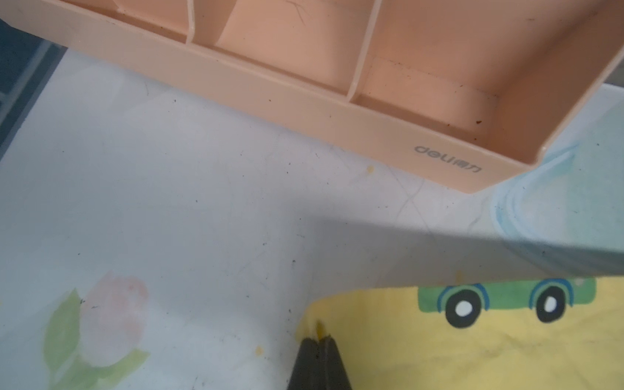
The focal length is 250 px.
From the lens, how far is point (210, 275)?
146mm

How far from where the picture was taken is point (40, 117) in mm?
175

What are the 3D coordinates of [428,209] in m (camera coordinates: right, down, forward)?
(0.071, 0.009, 0.149)

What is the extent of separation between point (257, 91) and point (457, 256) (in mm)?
141

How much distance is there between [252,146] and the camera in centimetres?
16.3

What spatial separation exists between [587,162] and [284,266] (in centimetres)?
19.8

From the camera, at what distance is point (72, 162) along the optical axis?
167mm

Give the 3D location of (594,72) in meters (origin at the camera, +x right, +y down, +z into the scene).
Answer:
(0.102, -0.041, 0.088)

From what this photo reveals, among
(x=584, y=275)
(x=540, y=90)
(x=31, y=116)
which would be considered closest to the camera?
(x=540, y=90)

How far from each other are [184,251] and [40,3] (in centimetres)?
13.8

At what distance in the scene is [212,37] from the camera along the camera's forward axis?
0.14 metres

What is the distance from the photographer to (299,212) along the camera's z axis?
0.498 feet

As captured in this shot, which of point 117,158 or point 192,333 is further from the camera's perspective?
point 117,158

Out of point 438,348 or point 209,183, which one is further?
point 209,183

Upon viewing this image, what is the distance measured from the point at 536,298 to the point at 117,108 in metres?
0.28

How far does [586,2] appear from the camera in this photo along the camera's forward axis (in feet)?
0.31

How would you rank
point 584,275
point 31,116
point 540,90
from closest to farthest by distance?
1. point 540,90
2. point 584,275
3. point 31,116

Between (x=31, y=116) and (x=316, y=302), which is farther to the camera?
(x=31, y=116)

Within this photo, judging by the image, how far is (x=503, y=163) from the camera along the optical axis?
4.12 inches

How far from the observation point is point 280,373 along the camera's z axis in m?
0.13

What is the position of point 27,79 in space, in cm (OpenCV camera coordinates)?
(-20.4, -7.8, 18.5)

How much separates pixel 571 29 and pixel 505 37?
22 millimetres

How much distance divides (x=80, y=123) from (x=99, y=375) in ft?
0.49
